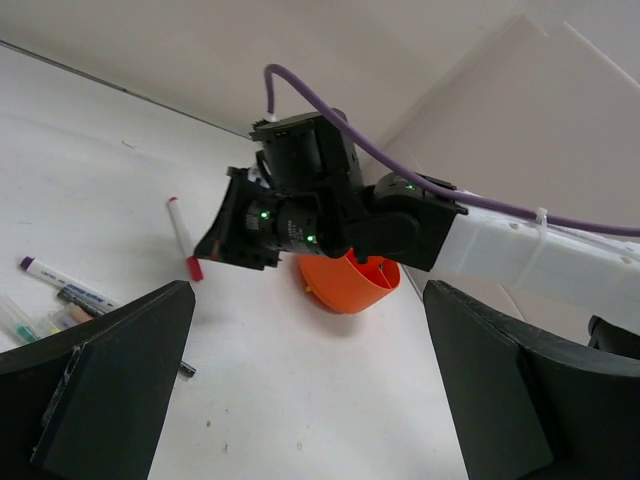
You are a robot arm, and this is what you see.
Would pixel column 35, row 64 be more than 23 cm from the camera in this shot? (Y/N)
Y
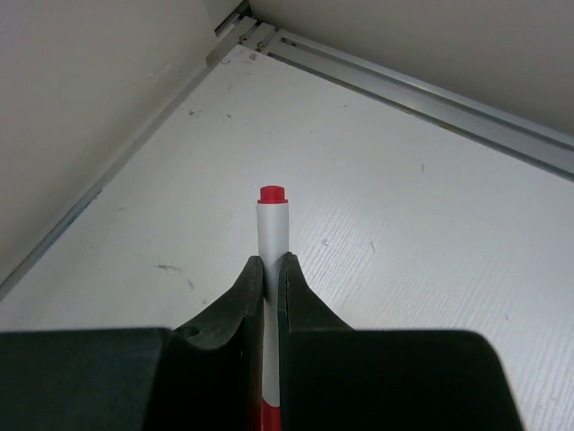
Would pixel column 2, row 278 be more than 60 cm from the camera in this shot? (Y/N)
N
